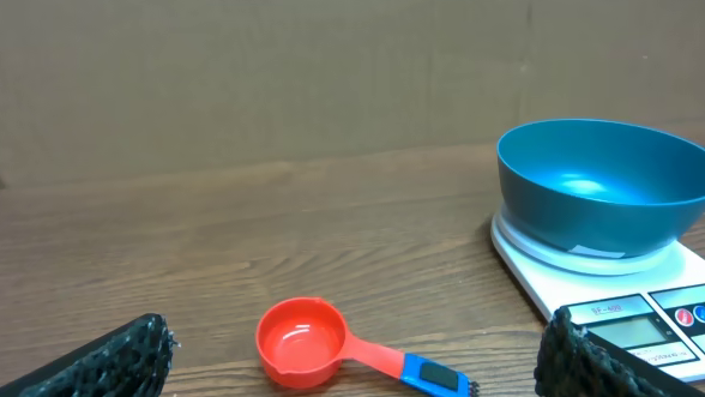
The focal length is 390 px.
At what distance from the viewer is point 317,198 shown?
0.506 meters

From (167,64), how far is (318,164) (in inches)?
9.87

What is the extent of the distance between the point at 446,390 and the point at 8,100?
66.9cm

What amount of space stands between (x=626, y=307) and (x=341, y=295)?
0.223 meters

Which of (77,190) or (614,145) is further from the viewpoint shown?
(77,190)

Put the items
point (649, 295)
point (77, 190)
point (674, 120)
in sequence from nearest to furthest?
point (649, 295) → point (77, 190) → point (674, 120)

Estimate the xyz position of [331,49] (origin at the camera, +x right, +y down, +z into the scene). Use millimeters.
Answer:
(-29, -209, 549)

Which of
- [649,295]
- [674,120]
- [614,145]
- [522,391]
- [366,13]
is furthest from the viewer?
[674,120]

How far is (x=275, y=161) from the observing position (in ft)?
2.029

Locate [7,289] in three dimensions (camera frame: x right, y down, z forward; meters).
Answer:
(-0.342, 0.091, 0.391)

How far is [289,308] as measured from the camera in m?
0.299

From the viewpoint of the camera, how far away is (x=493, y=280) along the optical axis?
34.9 cm

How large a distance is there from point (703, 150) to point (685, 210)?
0.320ft

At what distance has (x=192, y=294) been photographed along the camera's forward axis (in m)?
0.364

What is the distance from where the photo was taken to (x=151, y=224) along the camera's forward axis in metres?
0.480

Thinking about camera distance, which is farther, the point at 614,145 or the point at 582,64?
the point at 582,64

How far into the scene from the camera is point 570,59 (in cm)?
58.0

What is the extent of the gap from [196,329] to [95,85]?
414 mm

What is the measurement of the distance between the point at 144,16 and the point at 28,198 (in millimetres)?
317

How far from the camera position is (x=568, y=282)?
0.305 metres

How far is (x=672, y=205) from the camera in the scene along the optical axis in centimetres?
25.2

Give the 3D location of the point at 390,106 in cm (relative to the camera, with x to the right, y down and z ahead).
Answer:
(5.8, -14.1, 59.3)

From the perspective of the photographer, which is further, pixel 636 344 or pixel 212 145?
pixel 212 145
